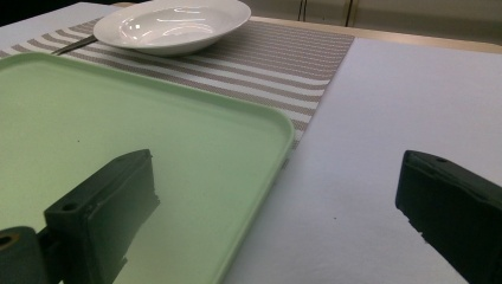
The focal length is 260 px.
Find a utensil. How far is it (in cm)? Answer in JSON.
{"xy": [82, 43], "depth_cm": 37.8}
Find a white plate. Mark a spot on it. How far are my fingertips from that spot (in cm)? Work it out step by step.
Where the fingertips would meet: at (270, 156), depth ≈ 11.2 cm
White plate: at (162, 27), depth ≈ 39.9 cm
Ahead = object depth − fingertip depth = 39.9 − 11.2 = 28.7 cm
Right of the fingertips ≈ -14.5 cm
Down from the fingertips ≈ -18.4 cm
Distance = √(ahead² + right² + down²) = √(28.7² + (-14.5)² + (-18.4)²) = 37.0 cm
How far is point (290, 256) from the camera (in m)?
0.14
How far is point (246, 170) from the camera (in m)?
0.19
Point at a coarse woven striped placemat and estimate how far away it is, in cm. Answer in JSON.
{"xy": [269, 66], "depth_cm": 30.1}
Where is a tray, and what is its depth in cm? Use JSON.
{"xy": [88, 113], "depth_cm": 24.2}
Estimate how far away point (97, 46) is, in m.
0.37
